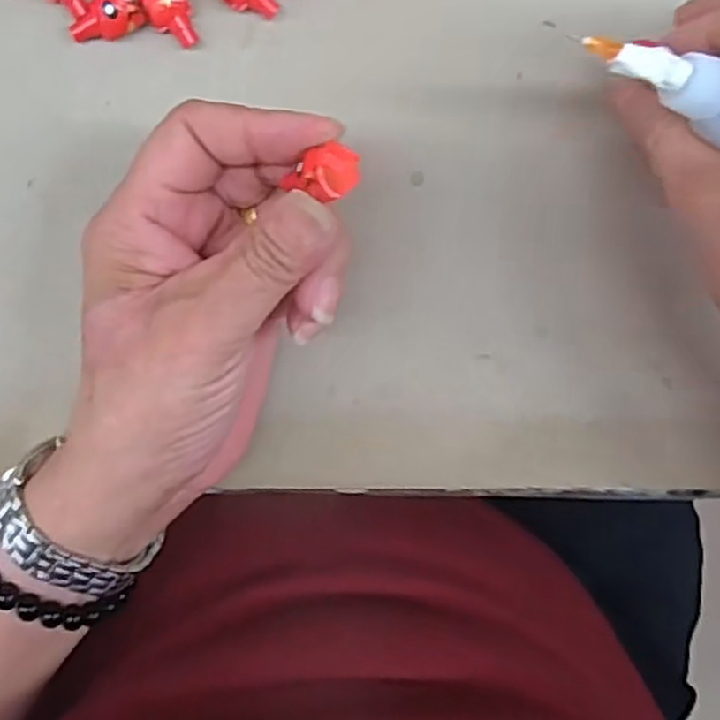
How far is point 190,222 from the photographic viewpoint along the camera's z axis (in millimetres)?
203

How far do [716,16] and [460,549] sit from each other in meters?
0.251

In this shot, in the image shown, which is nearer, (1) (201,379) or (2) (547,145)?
(1) (201,379)

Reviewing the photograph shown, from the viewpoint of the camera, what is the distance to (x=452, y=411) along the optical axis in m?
0.278

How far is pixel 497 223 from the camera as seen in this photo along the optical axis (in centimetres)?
26.8

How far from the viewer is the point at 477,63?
25.7 centimetres

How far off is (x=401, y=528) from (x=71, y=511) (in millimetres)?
191

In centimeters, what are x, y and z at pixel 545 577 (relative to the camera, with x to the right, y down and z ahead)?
(8.3, 9.8, 37.4)

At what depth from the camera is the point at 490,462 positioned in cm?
28.8

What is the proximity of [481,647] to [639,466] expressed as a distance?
0.101 meters

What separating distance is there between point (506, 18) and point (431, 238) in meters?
0.085

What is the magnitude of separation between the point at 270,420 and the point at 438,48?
0.150 metres

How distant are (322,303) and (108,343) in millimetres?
64

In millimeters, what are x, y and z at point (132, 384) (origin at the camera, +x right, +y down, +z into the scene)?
(-65, 6, 193)

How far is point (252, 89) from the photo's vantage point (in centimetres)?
24.6

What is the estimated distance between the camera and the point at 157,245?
0.195 m

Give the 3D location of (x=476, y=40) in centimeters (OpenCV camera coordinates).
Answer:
(4.1, -11.8, 25.5)

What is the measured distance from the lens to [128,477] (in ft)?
0.668

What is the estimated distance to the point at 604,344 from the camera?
0.910 ft
